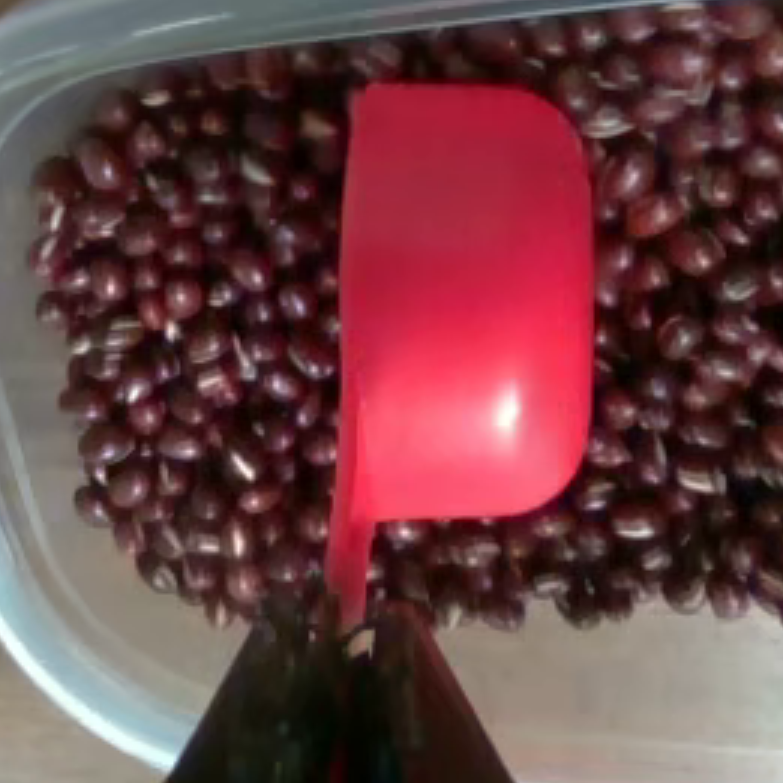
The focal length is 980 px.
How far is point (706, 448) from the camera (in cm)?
14.0
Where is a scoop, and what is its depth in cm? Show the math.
Pixel: (469, 199)
Edges: (342, 352), (588, 362)
Size in the image = sqrt((588 - 342)^2 + (362 - 352)^2) = 246 px
Actual size: about 3.0 cm
Depth = focal length * actual size / size in the image = 980 * 3.0 / 246 = 12.0 cm
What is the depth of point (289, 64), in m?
0.130
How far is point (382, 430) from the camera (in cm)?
11.1
